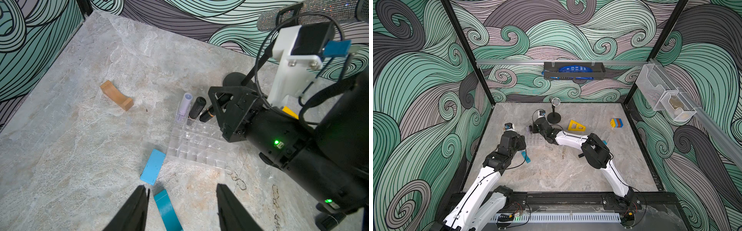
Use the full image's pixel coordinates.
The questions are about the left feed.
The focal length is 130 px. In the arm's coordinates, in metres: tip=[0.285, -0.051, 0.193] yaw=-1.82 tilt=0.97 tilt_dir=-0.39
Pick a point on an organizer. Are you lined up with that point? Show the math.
Organizer: pixel (199, 147)
Where the gripper would land, going straight down: (163, 191)
Gap right in the picture ≈ 0.079 m
Gap up in the picture ≈ 0.086 m
Picture right, in the arm's axes = (cos(yaw), sin(yaw)) = (cos(-1.82), sin(-1.82)) = (-0.247, -0.969)
Picture up, in the arm's axes = (-sin(yaw), cos(yaw)) = (0.969, -0.247)
Move = gap right · picture right + gap up · picture up = 0.079 · (-0.247, -0.969) + 0.086 · (0.969, -0.247) = (0.064, -0.098) m
Goal = tip + move = (0.285, -0.051) + (0.064, -0.098) = (0.349, -0.149) m
Distance to move = √(0.064² + (-0.098)²) = 0.117 m
Lined up (within 0.02 m)? 0.117 ≥ 0.02, so no
